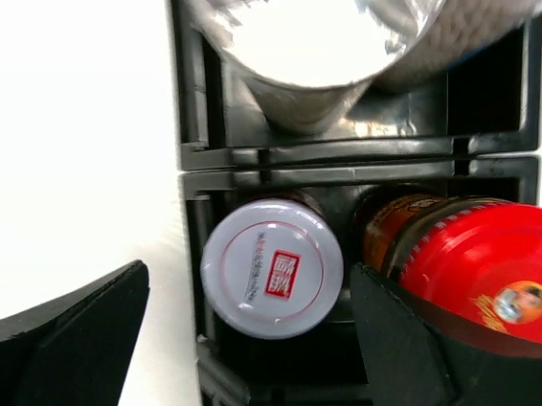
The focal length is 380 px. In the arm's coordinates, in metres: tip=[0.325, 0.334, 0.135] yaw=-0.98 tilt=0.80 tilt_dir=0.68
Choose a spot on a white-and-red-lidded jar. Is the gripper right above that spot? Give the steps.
White-and-red-lidded jar: at (272, 269)
Where the gripper would land: (252, 264)
Gap right in the image ≈ 0.008 m
Gap up in the image ≈ -0.002 m
Image right, in the arm's axes = (cos(yaw), sin(yaw)) = (cos(-0.98), sin(-0.98)) = (0.557, -0.830)
Image up, in the arm's axes = (-sin(yaw), cos(yaw)) = (0.830, 0.557)
Move = gap right × image right + gap up × image up = 0.008 × (0.557, -0.830) + (-0.002) × (0.830, 0.557) = (0.003, -0.008) m
Target = tip + move = (0.325, 0.334) + (0.003, -0.008) = (0.328, 0.326) m
Length of the move = √(0.003² + (-0.008)²) = 0.009 m
Lined up (within 0.02 m)? 0.009 < 0.02, so yes
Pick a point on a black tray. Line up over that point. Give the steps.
Black tray: at (236, 169)
Where the gripper would land: (252, 264)
Gap right in the image ≈ -0.011 m
Gap up in the image ≈ 0.042 m
Image right, in the arm's axes = (cos(yaw), sin(yaw)) = (cos(-0.98), sin(-0.98)) = (0.557, -0.830)
Image up, in the arm's axes = (-sin(yaw), cos(yaw)) = (0.830, 0.557)
Move = gap right × image right + gap up × image up = -0.011 × (0.557, -0.830) + 0.042 × (0.830, 0.557) = (0.029, 0.033) m
Target = tip + move = (0.325, 0.334) + (0.029, 0.033) = (0.354, 0.367) m
Length of the move = √(0.029² + 0.033²) = 0.044 m
Lined up already (within 0.02 m)? 0.044 ≥ 0.02, so no
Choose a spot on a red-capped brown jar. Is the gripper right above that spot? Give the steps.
Red-capped brown jar: at (494, 276)
Where the gripper would land: (252, 264)
Gap right in the image ≈ 0.081 m
Gap up in the image ≈ 0.006 m (measured in the arm's xy plane; from this camera angle, the point appears below the landing spot)
Image right, in the arm's axes = (cos(yaw), sin(yaw)) = (cos(-0.98), sin(-0.98)) = (0.557, -0.830)
Image up, in the arm's axes = (-sin(yaw), cos(yaw)) = (0.830, 0.557)
Move = gap right × image right + gap up × image up = 0.081 × (0.557, -0.830) + 0.006 × (0.830, 0.557) = (0.050, -0.064) m
Target = tip + move = (0.325, 0.334) + (0.050, -0.064) = (0.375, 0.270) m
Length of the move = √(0.050² + (-0.064)²) = 0.081 m
Lined up (within 0.02 m)? 0.081 ≥ 0.02, so no
